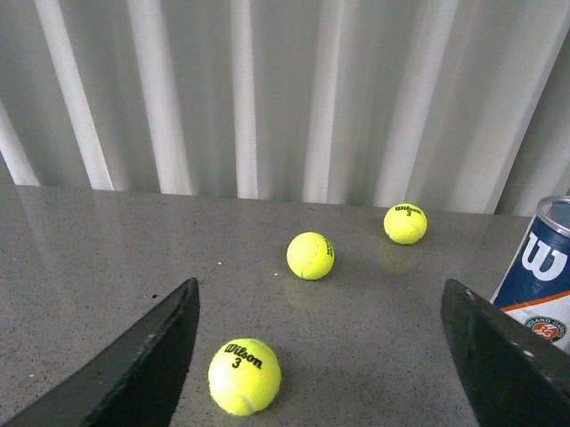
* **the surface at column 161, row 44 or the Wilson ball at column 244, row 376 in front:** The Wilson ball at column 244, row 376
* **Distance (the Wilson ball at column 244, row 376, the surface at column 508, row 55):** 61.0cm
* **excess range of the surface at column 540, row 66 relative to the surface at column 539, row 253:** 26.1cm
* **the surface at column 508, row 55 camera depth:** 55.9cm
